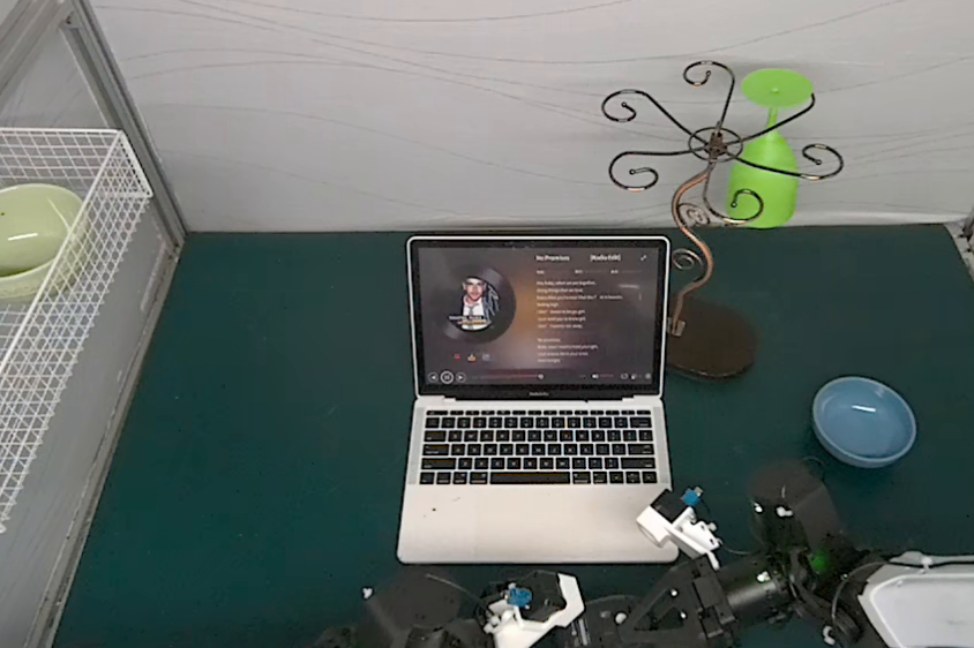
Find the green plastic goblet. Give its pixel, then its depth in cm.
(763, 183), 96.9 cm
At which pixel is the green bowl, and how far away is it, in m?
(0, 241), 0.746 m
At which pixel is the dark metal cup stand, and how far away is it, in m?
(709, 340), 1.073 m
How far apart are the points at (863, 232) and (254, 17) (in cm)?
88.8
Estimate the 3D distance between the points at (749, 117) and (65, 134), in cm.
67.9
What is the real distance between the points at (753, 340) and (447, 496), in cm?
44.1
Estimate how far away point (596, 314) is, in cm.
100.4
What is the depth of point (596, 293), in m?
1.002
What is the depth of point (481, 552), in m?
0.921
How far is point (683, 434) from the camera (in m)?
1.034
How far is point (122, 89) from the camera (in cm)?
106.2
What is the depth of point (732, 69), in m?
0.940
